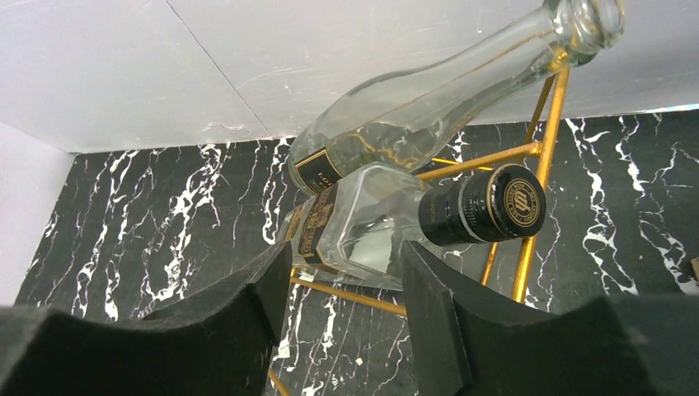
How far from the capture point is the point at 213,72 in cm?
37.2

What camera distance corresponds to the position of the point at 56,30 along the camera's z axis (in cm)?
34.5

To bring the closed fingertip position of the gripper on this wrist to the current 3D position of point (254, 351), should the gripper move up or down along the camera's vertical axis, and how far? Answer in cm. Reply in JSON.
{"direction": "down", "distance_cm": 1.8}

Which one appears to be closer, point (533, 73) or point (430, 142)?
point (533, 73)

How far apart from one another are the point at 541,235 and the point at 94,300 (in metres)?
0.534

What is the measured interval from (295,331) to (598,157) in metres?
0.351

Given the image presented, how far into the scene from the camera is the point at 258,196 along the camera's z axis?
0.445m

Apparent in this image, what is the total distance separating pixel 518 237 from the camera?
0.133 m

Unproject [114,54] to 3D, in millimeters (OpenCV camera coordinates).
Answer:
(-242, -152, 364)

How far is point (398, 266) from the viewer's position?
19.1 cm

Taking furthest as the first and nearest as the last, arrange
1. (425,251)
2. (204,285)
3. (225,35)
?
(204,285), (225,35), (425,251)

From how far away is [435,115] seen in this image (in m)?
0.217

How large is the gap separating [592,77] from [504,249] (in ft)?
0.592

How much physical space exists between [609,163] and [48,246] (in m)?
0.724

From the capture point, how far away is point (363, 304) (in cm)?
36.0

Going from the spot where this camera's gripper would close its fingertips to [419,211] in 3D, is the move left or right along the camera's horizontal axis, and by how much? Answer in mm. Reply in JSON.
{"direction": "right", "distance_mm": 41}

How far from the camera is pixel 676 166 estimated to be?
328 millimetres

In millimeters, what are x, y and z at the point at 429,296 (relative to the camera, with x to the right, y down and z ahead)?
(20, 24, 90)

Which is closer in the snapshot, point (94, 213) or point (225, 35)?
point (225, 35)

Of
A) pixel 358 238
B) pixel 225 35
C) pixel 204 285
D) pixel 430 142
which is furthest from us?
pixel 204 285

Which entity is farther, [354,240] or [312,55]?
[312,55]

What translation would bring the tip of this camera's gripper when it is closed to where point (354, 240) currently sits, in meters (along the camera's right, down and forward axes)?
(0.010, 0.004, 0.049)

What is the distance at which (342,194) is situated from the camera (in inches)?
8.84

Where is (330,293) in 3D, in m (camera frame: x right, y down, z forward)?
(-0.020, 0.095, 0.370)

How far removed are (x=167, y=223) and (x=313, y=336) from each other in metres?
0.256

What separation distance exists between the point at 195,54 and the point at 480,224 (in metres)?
0.334

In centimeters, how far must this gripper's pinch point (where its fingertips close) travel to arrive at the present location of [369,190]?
6.4
